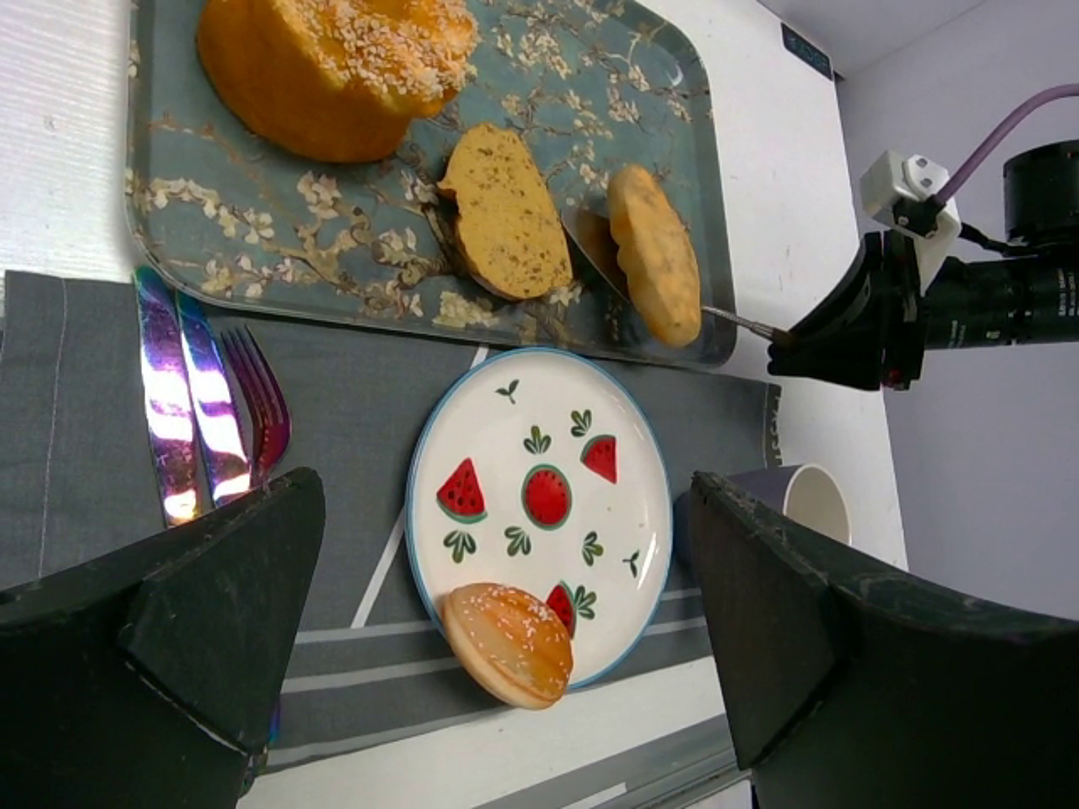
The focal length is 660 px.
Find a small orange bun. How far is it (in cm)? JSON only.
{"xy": [508, 639], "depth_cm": 32.4}
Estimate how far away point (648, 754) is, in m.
0.447
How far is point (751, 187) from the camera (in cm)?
64.2
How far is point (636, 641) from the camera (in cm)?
42.7
